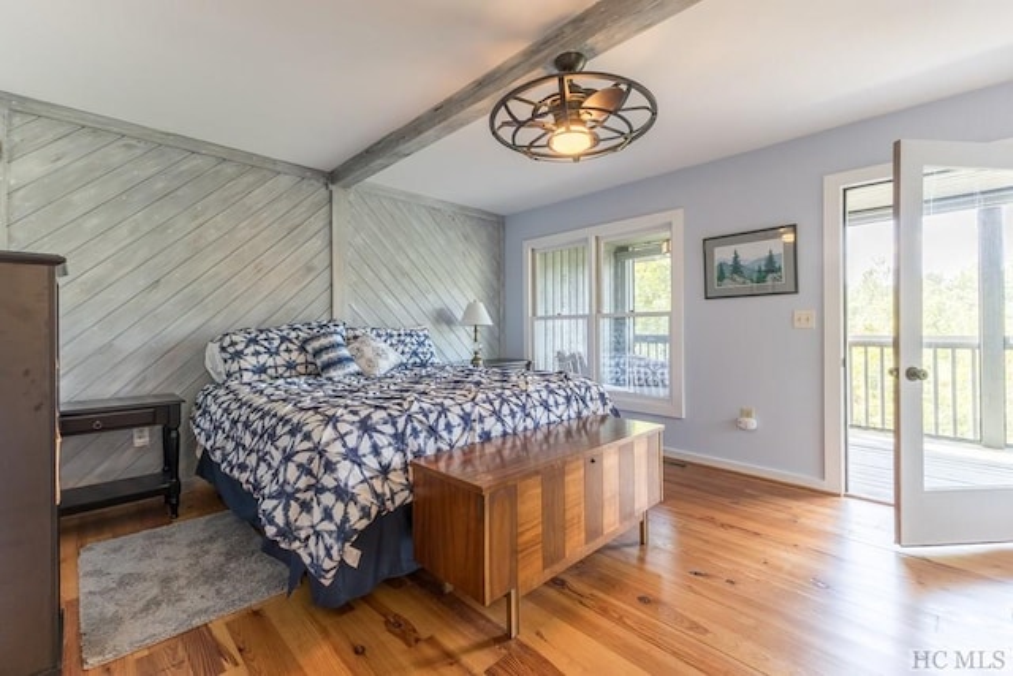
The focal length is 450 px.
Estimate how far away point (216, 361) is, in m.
2.969
